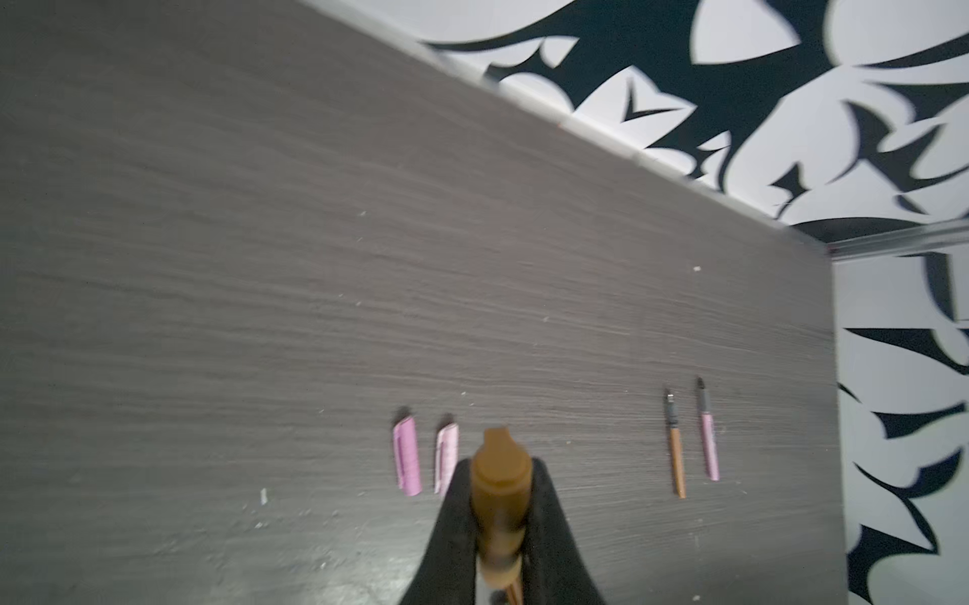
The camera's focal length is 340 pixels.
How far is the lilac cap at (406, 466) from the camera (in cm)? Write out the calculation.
Actual size ≈ 6.3 cm
Edge pixels: (402, 419), (410, 495)
Size in pixels = √((410 - 402)² + (495 - 419)²) = 76 px
Depth = focal length · actual size / size in pixels = 340 · 6.3 / 76 = 28.2 cm
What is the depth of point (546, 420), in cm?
35.2
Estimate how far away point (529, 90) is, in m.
0.403
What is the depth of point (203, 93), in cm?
26.0
